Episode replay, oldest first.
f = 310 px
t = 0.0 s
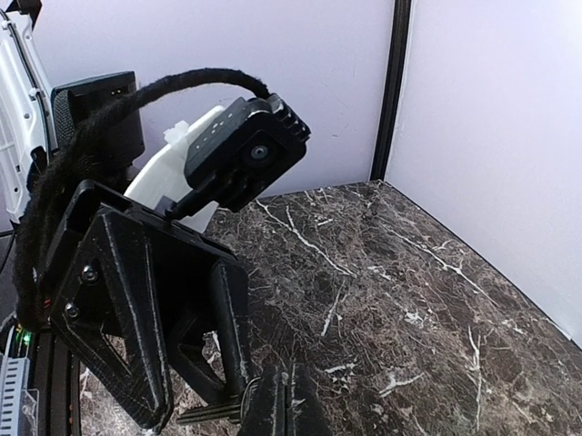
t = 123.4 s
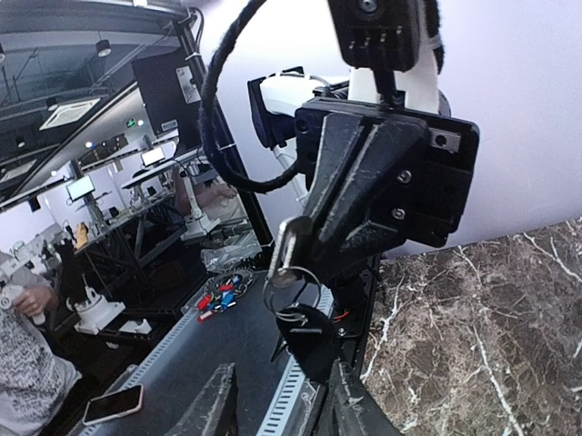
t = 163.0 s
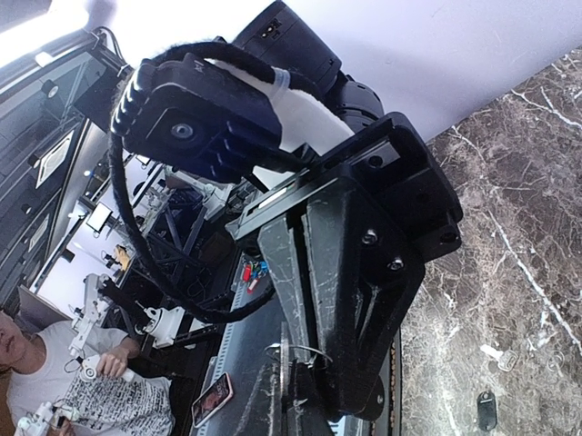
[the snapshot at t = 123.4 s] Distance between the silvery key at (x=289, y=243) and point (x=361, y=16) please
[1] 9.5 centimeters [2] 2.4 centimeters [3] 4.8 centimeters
1
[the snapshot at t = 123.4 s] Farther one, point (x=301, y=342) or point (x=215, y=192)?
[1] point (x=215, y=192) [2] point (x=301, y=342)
1
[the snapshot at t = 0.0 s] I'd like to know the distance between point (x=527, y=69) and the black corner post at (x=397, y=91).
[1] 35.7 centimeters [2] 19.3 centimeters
1
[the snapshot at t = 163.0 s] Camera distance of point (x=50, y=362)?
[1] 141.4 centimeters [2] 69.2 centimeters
2
